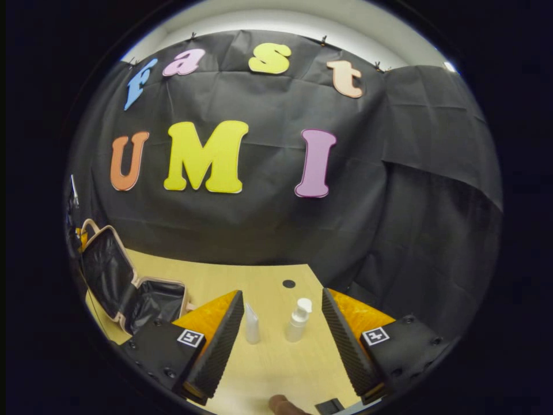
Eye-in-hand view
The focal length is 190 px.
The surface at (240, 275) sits 75.0 centimeters from the camera.
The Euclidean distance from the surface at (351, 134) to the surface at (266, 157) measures 41.3 centimeters.
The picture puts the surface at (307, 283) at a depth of 74.5 centimeters.
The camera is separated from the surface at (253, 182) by 74.3 centimeters.
